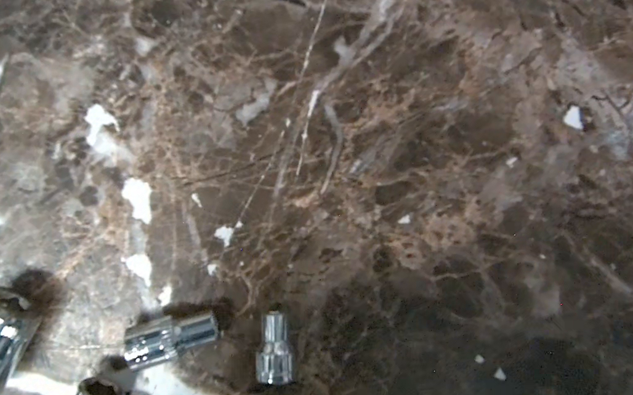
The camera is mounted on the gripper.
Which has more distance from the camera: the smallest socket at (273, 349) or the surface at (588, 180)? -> the surface at (588, 180)
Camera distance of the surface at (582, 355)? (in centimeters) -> 14.5 cm
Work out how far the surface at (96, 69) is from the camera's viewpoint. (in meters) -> 0.118 m
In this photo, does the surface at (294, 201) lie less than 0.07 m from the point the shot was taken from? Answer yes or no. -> no
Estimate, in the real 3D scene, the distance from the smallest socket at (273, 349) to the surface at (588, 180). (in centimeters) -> 11.1 cm
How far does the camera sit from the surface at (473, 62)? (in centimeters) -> 13.8 cm
